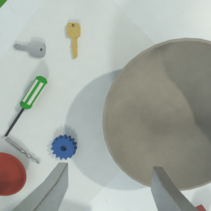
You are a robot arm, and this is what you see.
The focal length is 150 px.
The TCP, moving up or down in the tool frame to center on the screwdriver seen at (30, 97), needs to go 0.060 metres up.
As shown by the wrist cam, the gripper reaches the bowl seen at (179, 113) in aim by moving up.
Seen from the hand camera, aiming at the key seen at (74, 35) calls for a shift up.
